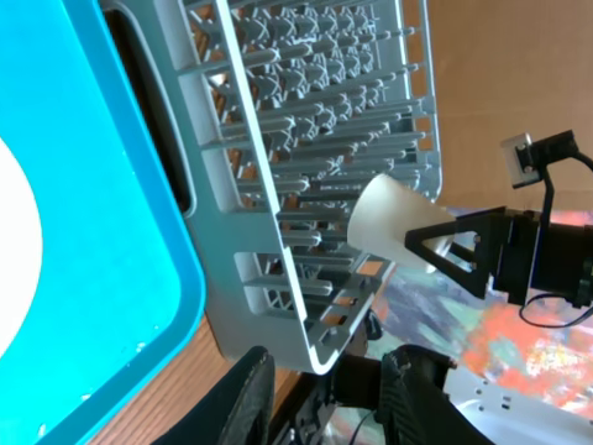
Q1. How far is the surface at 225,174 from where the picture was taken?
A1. 30.3 centimeters

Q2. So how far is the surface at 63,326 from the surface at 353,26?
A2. 51.1 centimeters

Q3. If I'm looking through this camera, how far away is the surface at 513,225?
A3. 28.5 centimeters

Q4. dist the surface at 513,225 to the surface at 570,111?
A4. 59.6 centimeters

